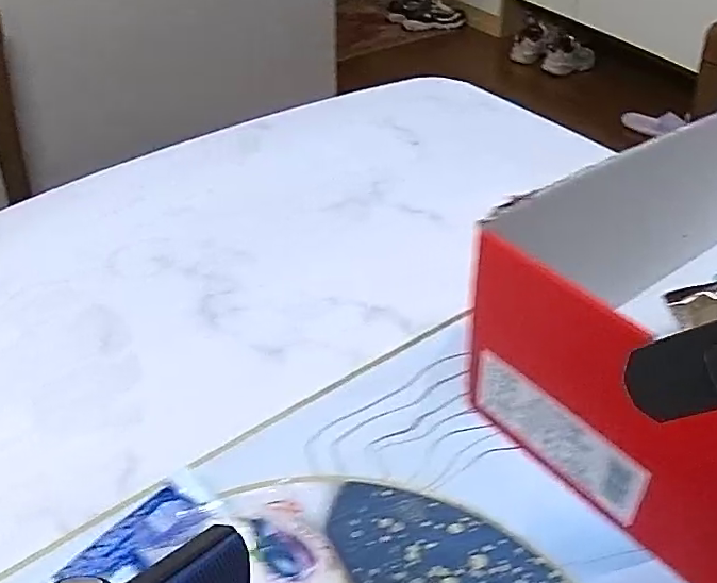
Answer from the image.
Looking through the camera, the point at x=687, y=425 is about 26.6 cm away.
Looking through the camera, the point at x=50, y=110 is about 113.2 cm away.
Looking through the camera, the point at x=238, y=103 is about 134.5 cm away.
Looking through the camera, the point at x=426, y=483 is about 35.3 cm away.
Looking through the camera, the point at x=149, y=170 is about 57.6 cm away.
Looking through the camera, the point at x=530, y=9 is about 257.3 cm away.
